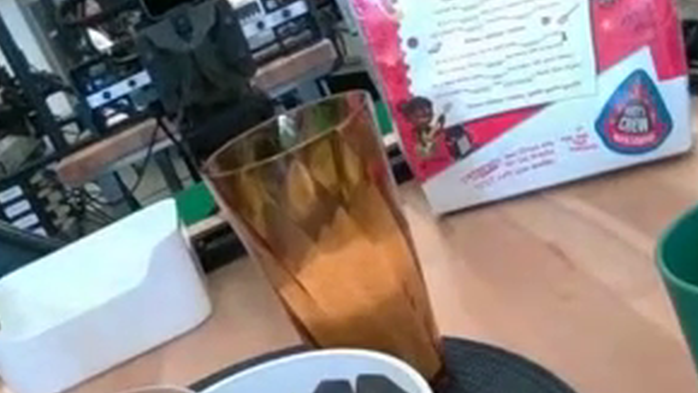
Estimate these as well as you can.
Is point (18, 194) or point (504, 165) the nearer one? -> point (504, 165)
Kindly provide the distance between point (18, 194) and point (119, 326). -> around 1712 mm
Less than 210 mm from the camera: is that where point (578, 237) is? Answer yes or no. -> no
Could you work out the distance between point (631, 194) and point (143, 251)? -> around 414 mm
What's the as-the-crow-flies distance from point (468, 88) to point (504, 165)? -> around 64 mm
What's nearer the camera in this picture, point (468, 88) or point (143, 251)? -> point (468, 88)
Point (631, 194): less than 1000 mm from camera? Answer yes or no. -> yes
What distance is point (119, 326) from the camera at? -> around 607 mm
